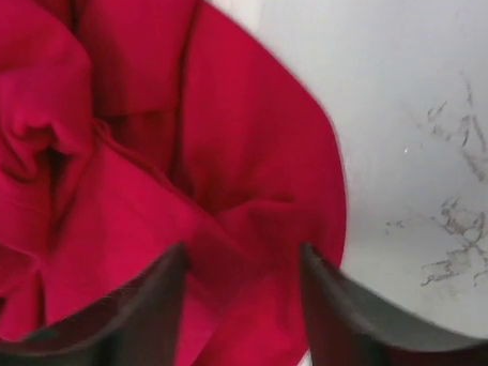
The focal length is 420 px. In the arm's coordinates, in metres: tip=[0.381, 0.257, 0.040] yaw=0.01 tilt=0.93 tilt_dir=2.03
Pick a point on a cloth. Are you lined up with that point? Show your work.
Cloth: pixel (118, 125)
Going straight down, the gripper lands at: (241, 254)
Gap right in the picture ≈ -0.063 m
Gap up in the picture ≈ 0.050 m
Picture right, in the arm's axes = (cos(yaw), sin(yaw)) = (cos(0.01), sin(0.01)) = (1.000, 0.010)
Picture up, in the arm's axes = (-sin(yaw), cos(yaw)) = (-0.010, 1.000)
Move = gap right * picture right + gap up * picture up = -0.063 * (1.000, 0.010) + 0.050 * (-0.010, 1.000) = (-0.064, 0.049) m
New position = tip + move = (0.381, 0.257) + (-0.064, 0.049) = (0.317, 0.306) m
Distance to move = sqrt((-0.064)^2 + 0.049^2) = 0.081 m
Lined up (within 0.02 m)? 0.081 >= 0.02, so no
